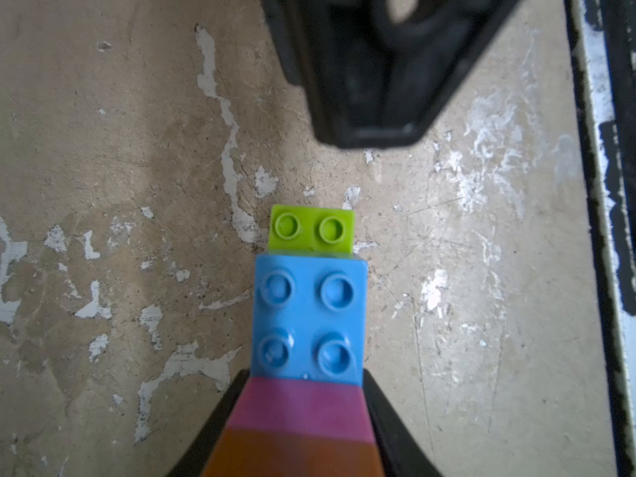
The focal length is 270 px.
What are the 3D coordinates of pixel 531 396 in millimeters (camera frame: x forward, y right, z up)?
(128, 97, -67)

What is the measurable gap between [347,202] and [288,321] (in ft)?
0.252

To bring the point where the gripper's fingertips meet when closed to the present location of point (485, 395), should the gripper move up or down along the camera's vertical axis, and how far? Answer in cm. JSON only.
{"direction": "down", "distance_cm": 1.9}

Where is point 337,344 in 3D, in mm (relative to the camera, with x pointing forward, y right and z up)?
(75, 5, -27)

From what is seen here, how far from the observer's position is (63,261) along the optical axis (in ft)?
0.484

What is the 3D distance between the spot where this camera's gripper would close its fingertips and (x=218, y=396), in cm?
6.9

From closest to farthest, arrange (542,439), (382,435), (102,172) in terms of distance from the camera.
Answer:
1. (382,435)
2. (542,439)
3. (102,172)

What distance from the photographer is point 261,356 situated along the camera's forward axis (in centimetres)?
7.5

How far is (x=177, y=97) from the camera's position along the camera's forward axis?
0.148 m

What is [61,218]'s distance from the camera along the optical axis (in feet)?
0.489

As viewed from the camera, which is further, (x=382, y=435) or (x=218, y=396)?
(x=218, y=396)

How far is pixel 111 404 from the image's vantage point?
0.141 m

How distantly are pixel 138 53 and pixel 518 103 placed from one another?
20.9 cm

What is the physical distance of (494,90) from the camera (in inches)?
5.37

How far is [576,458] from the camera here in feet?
0.412

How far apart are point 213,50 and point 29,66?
12.1 cm

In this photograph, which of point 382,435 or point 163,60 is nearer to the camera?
point 382,435

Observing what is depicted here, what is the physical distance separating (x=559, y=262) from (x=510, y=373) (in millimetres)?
53

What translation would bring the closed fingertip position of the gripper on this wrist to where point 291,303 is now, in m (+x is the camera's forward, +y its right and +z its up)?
(-0.020, -0.003, 0.032)

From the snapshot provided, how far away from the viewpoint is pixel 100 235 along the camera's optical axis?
0.481 feet

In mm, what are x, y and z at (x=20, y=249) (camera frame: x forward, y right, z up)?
(150, -177, -6)

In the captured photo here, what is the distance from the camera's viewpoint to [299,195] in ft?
0.459

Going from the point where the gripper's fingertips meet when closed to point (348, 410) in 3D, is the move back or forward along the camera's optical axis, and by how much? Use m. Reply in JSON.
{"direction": "back", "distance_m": 0.030}

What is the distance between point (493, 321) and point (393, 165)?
0.277 feet

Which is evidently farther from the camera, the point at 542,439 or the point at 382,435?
the point at 542,439

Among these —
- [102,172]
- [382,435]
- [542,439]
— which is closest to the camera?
[382,435]

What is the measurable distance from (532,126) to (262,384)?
0.160 metres
